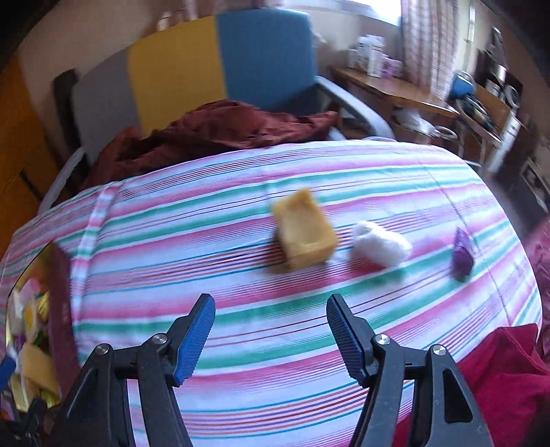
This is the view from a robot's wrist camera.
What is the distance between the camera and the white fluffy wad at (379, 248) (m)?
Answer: 0.209 meters
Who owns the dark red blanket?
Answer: Can't tell from the photo.
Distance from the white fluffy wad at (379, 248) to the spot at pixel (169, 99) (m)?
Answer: 0.872 meters
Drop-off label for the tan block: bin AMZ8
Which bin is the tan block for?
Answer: The tan block goes in bin AMZ8.
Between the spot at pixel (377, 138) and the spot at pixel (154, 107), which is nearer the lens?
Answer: The spot at pixel (377, 138)
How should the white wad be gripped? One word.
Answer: Gently
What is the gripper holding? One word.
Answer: Nothing
